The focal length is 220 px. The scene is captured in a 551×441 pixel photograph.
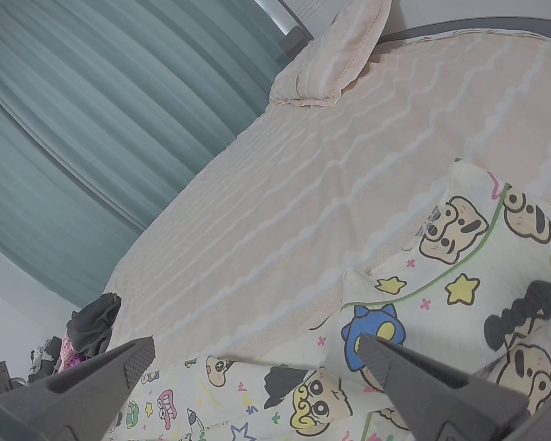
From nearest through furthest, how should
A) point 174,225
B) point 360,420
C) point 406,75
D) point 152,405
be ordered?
point 360,420, point 152,405, point 406,75, point 174,225

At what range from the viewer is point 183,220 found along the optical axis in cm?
74.7

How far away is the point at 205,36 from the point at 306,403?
1680mm

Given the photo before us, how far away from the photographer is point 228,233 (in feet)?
1.337

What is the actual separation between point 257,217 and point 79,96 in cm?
165.7

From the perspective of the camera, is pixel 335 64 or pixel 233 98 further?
pixel 233 98

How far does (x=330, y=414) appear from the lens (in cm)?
9.6

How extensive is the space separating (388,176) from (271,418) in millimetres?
254

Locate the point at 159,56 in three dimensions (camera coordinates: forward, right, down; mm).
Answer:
(1064, -697, -1056)

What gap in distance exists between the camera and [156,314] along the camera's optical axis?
38.5 centimetres

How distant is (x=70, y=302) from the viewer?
68.71 inches

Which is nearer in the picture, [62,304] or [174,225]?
[174,225]

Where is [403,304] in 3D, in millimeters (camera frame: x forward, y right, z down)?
(127, 86, 54)

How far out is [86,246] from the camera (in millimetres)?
1508

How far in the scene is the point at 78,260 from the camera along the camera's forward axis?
5.071ft

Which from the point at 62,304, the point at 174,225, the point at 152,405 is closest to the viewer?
the point at 152,405

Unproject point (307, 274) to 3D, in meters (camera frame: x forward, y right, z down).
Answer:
(0.221, 0.034, 0.055)

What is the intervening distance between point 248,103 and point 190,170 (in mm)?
626

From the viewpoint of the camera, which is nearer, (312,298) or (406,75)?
(312,298)

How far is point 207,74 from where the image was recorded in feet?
3.947

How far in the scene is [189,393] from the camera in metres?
0.179

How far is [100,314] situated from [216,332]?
24.19 inches

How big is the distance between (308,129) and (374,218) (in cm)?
34.0
